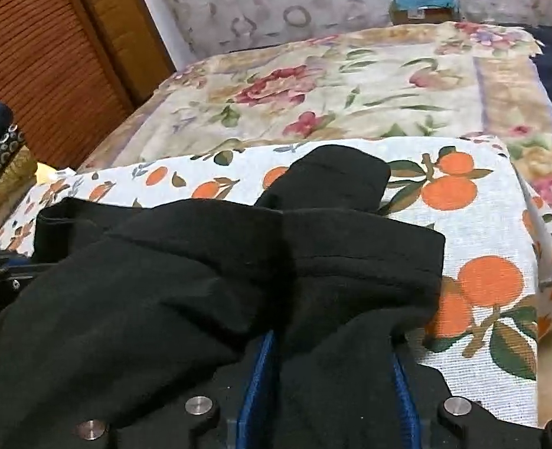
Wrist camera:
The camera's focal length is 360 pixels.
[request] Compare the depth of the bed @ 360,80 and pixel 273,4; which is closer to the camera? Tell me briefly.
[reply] Closer: the bed @ 360,80
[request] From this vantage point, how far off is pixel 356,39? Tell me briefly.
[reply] It's roughly 113.6 cm from the lens.
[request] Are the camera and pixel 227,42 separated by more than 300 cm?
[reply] no
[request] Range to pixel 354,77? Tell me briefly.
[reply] Somewhere near 93.8 cm.
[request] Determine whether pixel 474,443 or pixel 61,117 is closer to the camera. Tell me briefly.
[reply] That's pixel 474,443.
